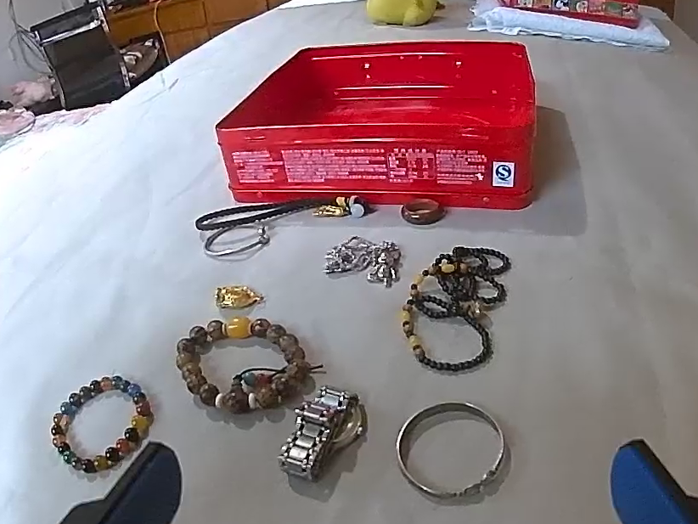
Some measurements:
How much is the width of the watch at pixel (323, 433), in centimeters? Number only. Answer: 2.8
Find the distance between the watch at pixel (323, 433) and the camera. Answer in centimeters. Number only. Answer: 22.9
